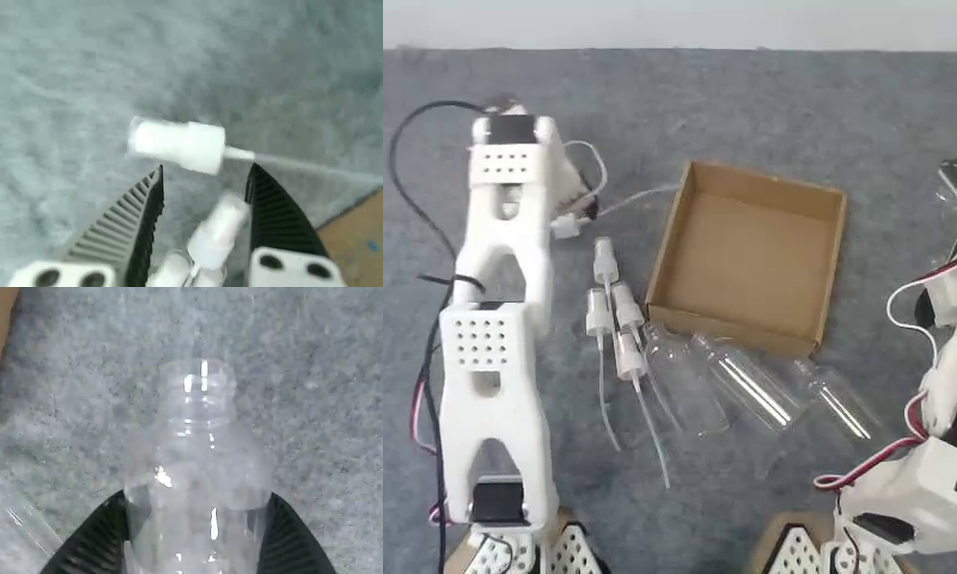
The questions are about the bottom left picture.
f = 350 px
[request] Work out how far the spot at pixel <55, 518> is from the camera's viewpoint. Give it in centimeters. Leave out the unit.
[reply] 19.8
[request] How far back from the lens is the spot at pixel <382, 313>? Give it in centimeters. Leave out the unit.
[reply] 15.8
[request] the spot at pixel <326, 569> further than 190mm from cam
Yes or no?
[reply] no
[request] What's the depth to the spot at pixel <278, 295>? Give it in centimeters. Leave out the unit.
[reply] 15.7
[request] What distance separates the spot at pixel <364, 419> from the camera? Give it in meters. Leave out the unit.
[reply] 0.174
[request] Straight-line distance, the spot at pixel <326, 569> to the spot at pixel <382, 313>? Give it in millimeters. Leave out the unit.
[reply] 125
